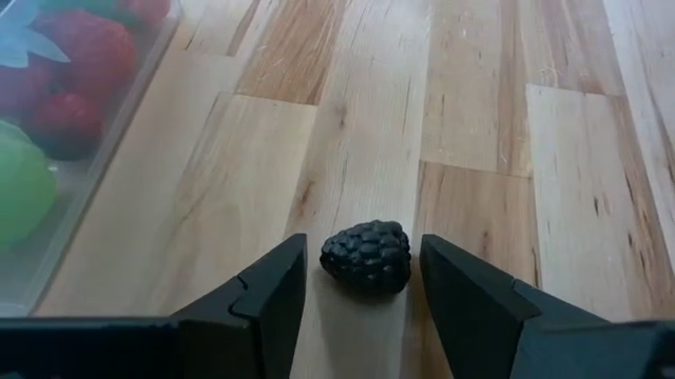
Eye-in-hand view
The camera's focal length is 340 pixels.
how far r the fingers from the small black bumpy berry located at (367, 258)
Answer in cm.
About 0.9 centimeters

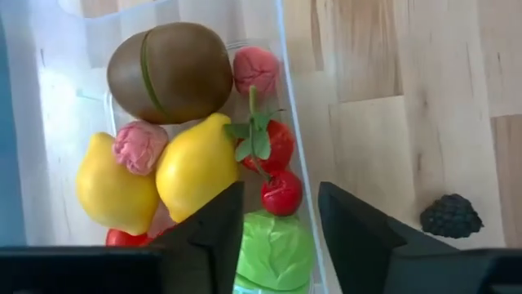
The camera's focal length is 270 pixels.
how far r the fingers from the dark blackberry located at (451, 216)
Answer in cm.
About 8.9 centimeters

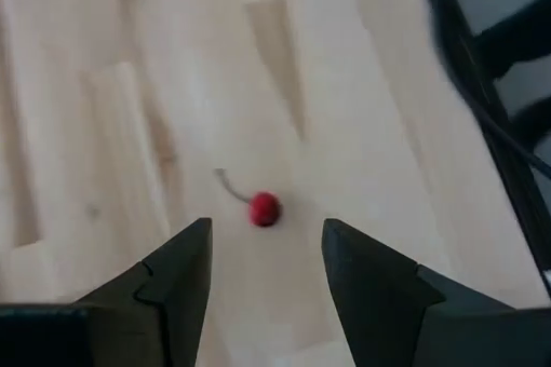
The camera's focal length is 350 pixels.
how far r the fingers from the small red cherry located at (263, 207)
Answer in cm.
About 12.3 centimeters

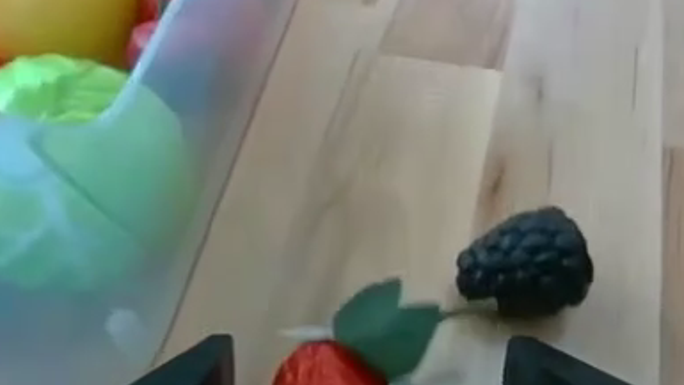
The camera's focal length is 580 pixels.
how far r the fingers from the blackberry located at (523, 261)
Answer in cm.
About 3.5 centimeters

